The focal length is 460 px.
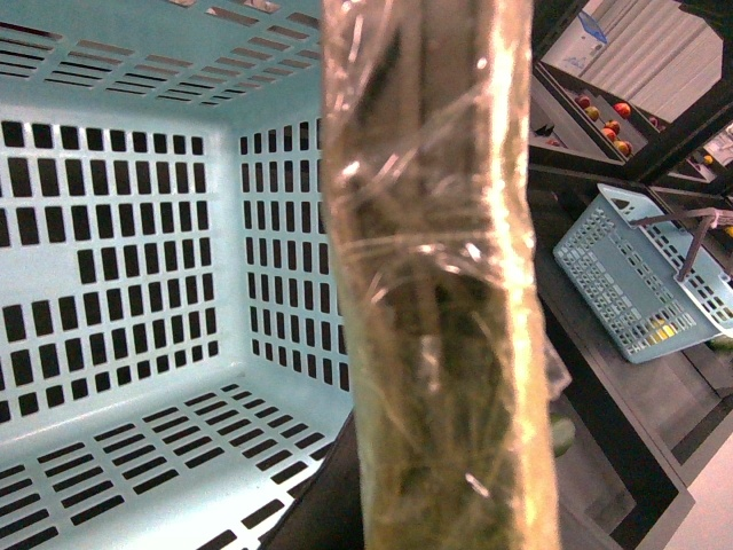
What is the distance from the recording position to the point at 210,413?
11.94 inches

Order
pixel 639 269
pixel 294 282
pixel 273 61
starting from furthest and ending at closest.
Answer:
pixel 639 269, pixel 294 282, pixel 273 61

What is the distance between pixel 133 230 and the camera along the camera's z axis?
0.295 m

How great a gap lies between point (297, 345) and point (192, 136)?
0.516 ft

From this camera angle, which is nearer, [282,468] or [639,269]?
[282,468]

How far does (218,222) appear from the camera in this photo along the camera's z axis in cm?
32.8

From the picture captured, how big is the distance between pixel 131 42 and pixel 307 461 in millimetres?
224

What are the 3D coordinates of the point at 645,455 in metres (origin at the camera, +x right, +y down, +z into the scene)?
(0.432, 0.270, 0.700)

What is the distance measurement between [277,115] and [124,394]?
0.684ft

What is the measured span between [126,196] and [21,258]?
0.066 metres

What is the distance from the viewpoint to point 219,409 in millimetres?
308

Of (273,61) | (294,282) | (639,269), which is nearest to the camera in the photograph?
(273,61)

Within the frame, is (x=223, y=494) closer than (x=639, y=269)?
Yes

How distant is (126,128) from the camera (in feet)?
0.896

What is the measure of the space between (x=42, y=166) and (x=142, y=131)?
2.28 inches

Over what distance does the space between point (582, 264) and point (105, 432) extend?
967 mm

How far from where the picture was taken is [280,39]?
20.6 cm

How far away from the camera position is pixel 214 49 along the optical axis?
209mm

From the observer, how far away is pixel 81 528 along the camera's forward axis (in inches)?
8.37

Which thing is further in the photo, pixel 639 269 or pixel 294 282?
pixel 639 269

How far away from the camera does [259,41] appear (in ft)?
0.676

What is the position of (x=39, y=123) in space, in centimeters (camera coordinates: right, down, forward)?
(-17.3, -8.4, 24.0)

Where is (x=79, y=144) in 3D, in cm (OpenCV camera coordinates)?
(-16.2, -7.7, 25.7)
